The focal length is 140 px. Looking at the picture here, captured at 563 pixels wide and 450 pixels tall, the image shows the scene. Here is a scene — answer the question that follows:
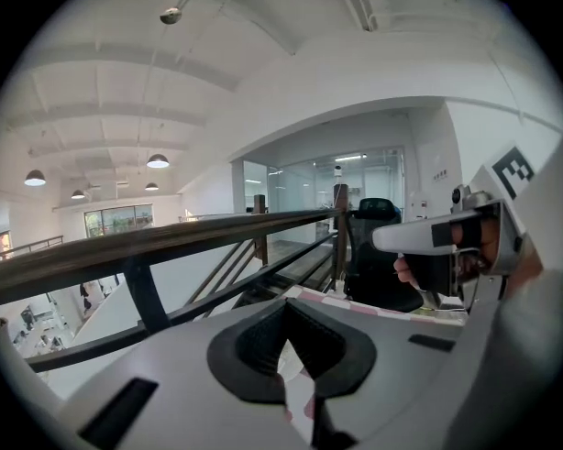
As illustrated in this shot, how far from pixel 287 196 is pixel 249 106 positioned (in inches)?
106.40

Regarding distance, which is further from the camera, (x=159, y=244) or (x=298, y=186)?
(x=298, y=186)

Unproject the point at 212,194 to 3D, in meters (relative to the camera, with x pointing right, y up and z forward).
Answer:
(-1.944, 0.859, 3.636)

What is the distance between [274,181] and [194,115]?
2.953 metres

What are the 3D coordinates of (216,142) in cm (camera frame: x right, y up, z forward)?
(-149.4, 192.1, 279.4)

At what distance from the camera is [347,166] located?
333.4 centimetres

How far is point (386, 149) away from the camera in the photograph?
236.2 centimetres

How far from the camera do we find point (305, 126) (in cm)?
165.1

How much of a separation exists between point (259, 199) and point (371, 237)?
225.7 centimetres

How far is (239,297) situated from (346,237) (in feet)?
5.885

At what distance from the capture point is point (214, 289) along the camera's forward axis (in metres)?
1.729

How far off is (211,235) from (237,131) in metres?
2.774

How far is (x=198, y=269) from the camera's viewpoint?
1.620m

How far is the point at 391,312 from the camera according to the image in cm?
30.5

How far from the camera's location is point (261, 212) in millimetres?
2354

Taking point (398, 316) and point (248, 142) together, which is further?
point (248, 142)

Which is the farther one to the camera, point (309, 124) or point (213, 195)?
point (213, 195)

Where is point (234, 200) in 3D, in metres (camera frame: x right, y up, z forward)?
(-1.100, 0.581, 3.124)

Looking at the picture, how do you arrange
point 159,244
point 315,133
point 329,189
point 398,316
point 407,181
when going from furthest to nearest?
point 329,189 → point 315,133 → point 407,181 → point 398,316 → point 159,244

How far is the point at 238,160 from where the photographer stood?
3.116 metres

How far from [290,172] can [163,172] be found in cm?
515.0

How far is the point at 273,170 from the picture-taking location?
164.76 inches

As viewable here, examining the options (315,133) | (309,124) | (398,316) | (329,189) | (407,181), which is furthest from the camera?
(329,189)
